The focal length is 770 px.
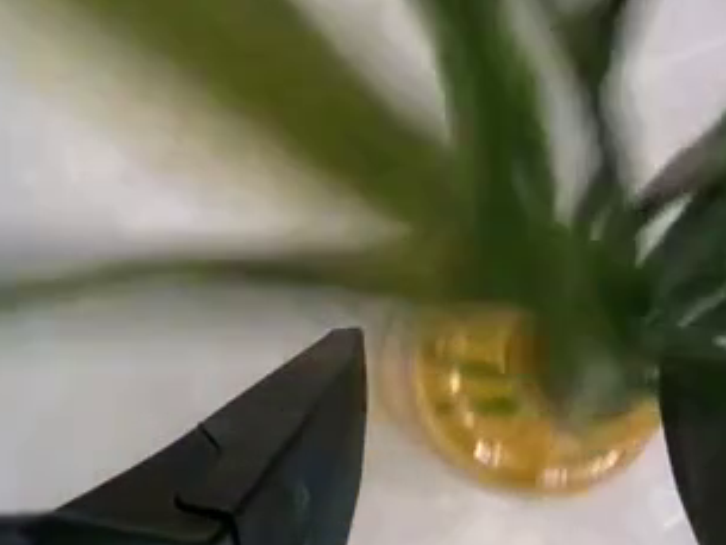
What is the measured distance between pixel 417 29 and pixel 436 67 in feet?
0.054

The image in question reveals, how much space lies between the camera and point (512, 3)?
28.7 centimetres

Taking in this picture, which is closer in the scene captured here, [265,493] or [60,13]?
[265,493]

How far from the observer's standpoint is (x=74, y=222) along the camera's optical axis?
10.35 inches

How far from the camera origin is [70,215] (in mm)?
263

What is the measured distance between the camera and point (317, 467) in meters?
0.082

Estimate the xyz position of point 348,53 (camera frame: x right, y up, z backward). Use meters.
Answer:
(-0.005, 0.080, -0.280)

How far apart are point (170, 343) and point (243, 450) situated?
0.195 meters

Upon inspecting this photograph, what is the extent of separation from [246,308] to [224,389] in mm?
27

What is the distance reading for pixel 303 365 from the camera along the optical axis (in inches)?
3.65

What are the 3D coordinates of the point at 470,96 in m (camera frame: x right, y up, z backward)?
(0.040, 0.065, -0.279)

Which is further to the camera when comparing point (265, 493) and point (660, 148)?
point (660, 148)

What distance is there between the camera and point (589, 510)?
0.262 metres

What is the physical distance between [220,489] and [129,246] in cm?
21.0

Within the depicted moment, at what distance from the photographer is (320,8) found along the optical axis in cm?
28.2

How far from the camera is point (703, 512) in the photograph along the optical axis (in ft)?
0.294

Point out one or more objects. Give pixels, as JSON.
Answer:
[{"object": "yellow vase", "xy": [508, 401]}]
